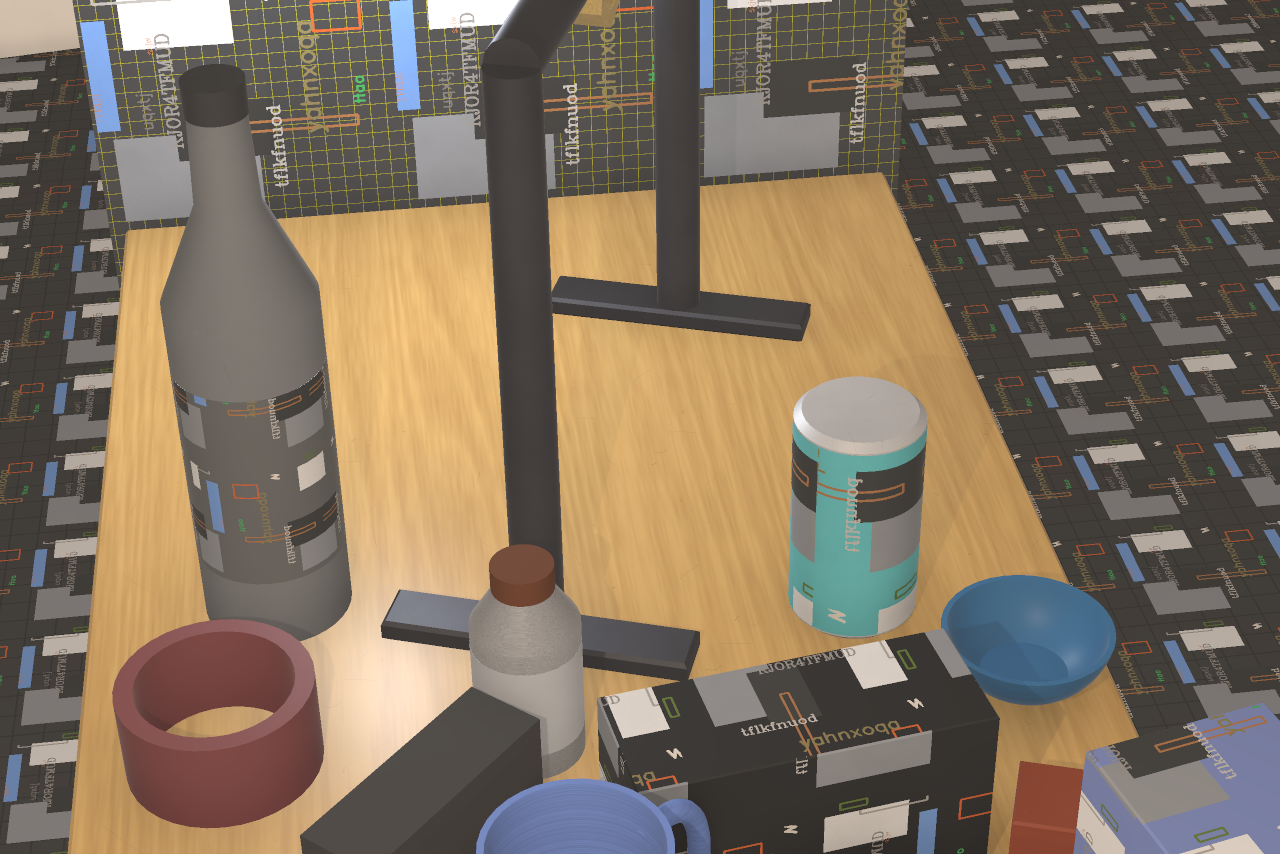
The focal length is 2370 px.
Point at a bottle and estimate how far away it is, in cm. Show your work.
Location: (251, 385)
Edges: (169, 362), (324, 344)
Apparent span = √((324 - 169)² + (362 - 344)²) = 156 px
Real span ≈ 7.4 cm
Distance = focal length · real span / apparent span = 2370 · 7.4 / 156 = 112.4 cm
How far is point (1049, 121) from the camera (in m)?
3.658
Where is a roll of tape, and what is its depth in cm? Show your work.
Location: (223, 764)
Edges: (120, 740), (318, 707)
Apparent span = √((318 - 120)² + (740 - 707)²) = 201 px
Real span ≈ 9.1 cm
Distance = focal length · real span / apparent span = 2370 · 9.1 / 201 = 107.3 cm
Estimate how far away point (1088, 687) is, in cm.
117.4
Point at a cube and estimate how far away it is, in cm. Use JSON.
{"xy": [1045, 809], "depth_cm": 104.4}
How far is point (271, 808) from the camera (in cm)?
110.6
